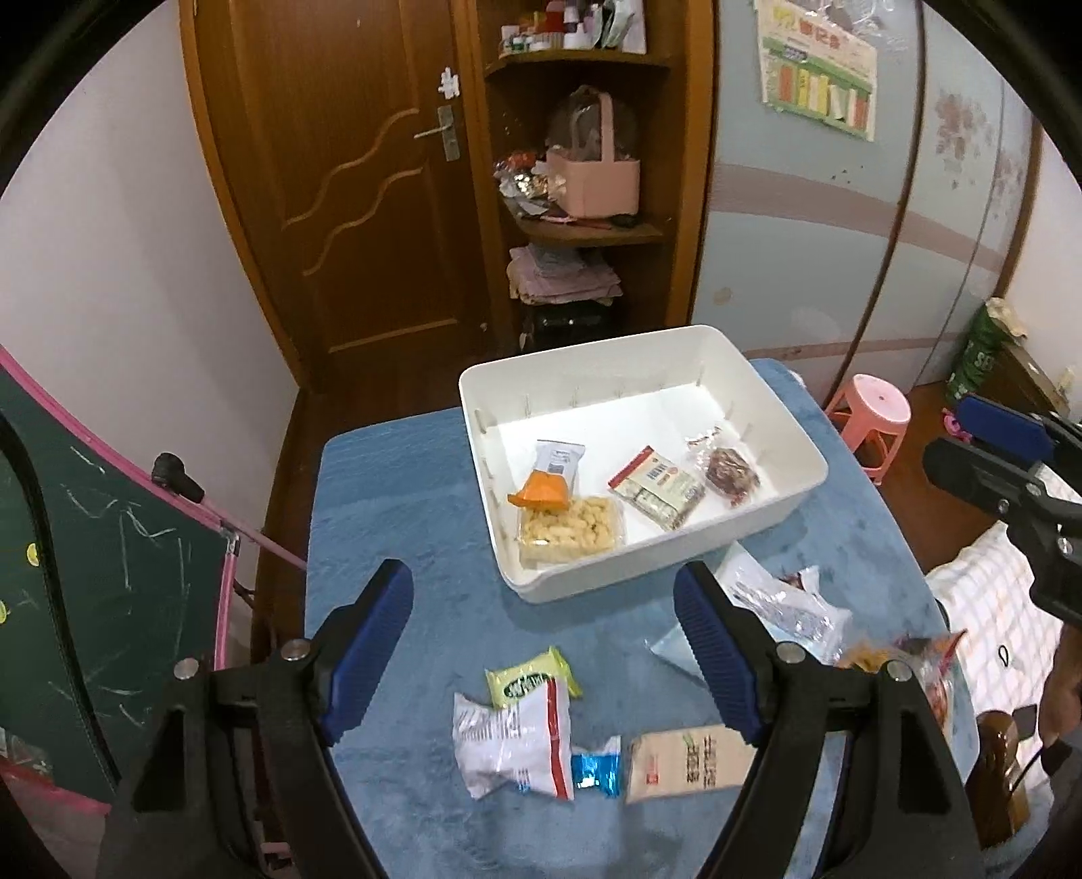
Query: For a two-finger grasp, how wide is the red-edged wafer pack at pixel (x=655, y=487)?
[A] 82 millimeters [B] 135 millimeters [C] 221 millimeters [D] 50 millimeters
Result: A
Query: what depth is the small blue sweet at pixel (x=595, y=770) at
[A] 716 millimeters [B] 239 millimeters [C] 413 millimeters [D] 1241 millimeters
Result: B
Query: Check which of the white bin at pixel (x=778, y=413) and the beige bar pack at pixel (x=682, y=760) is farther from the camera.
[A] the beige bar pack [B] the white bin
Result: B
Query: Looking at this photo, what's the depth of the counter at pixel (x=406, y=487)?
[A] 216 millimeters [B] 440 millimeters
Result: B
